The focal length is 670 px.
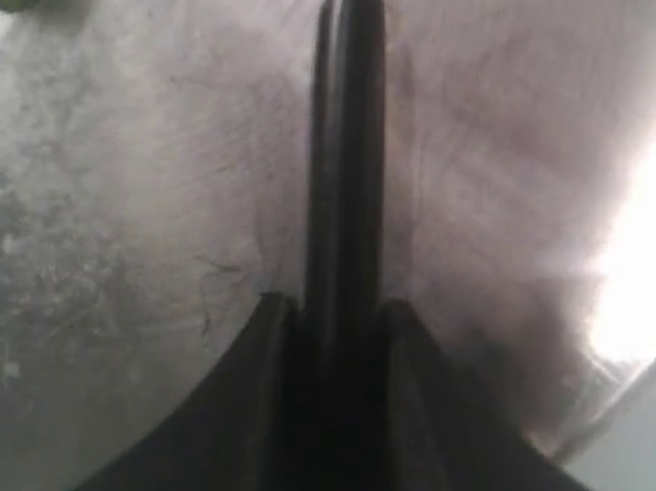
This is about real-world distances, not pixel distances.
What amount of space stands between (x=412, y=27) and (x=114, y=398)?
9.0 centimetres

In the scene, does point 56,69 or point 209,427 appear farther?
point 56,69

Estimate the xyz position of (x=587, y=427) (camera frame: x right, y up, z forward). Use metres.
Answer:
(0.053, -0.037, 0.139)

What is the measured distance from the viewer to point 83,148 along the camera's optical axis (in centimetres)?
12.2

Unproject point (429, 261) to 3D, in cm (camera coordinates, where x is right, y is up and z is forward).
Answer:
(2.0, -0.3, 13.3)

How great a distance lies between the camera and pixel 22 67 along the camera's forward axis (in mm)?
121

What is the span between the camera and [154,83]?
12.2cm

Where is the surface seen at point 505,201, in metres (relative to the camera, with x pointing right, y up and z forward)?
(0.035, 0.009, 0.133)

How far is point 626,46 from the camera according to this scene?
0.131m

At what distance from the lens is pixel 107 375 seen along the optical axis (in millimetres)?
126

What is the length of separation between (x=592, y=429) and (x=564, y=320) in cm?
2.3

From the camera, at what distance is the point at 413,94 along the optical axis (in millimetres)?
129

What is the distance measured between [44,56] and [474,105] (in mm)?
81

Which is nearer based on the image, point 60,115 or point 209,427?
point 209,427

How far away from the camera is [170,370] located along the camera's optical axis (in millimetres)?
126

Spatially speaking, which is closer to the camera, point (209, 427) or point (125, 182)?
point (209, 427)

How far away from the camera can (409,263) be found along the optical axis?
133mm

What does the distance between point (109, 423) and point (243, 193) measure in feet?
0.160

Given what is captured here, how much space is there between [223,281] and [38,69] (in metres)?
0.051

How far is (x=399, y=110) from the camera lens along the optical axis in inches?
5.08

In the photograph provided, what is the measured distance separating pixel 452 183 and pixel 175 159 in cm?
5.4
